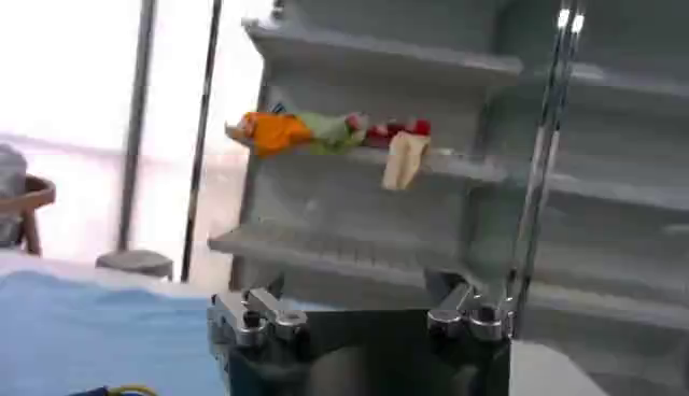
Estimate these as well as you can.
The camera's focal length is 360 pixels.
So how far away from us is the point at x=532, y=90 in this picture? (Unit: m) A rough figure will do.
Its depth is about 1.09 meters.
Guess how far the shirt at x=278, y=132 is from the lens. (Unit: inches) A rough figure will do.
43 inches.
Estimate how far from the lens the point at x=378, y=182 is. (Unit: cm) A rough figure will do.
Roughly 148 centimeters from the viewpoint.
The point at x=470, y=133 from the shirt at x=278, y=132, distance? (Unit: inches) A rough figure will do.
They're about 32 inches apart.
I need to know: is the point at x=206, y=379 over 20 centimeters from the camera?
Yes
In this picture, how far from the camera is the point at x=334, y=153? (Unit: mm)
Estimated at 1106 millimeters.
